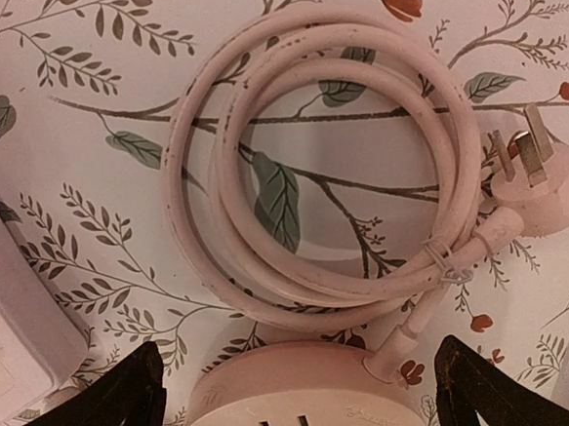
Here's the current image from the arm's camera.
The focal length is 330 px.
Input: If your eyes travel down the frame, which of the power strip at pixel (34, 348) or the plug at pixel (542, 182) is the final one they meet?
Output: the power strip
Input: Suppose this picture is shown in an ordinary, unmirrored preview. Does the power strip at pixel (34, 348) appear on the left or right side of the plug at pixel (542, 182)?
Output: left
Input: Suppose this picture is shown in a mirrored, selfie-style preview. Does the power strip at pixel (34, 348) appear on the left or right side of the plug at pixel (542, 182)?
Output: right
